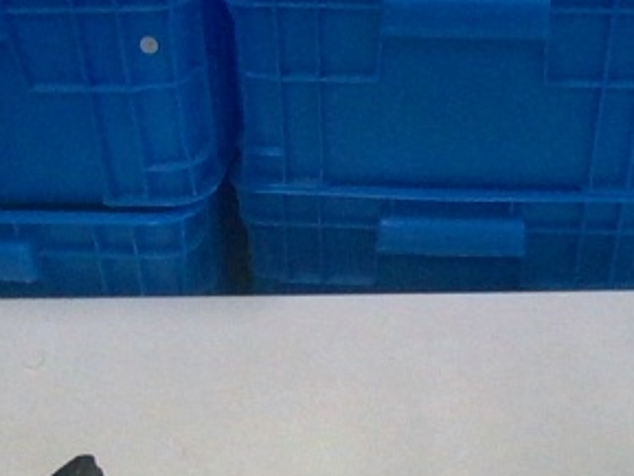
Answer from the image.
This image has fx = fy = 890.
Query: Can you tell if the point at (593,95) is closer to the camera than the point at (529,435)?
Result: no
Query: Estimate the true distance between the point at (593,95) and the point at (529,435). [inches]
Result: 9.3 inches
Query: the depth at the point at (358,69)? [inches]
Result: 22.8 inches
Query: Measure the point at (64,42) to the point at (448,27), straight line. [inches]
Result: 9.0 inches
